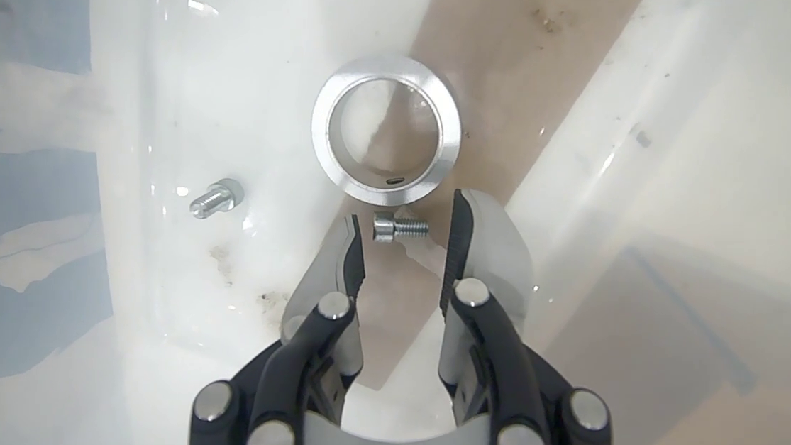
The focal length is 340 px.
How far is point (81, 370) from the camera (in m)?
0.207
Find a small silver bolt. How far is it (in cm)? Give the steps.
Position in the image: (399, 229)
Edges: (373, 226), (428, 226)
Span in pixels = 428 − 373 = 55 px
Physical span ≈ 2.2 cm
Distance = focal length × physical span / span in pixels = 340 × 2.2 / 55 = 13.6 cm
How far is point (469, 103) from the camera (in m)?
0.120
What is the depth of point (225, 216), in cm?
14.7
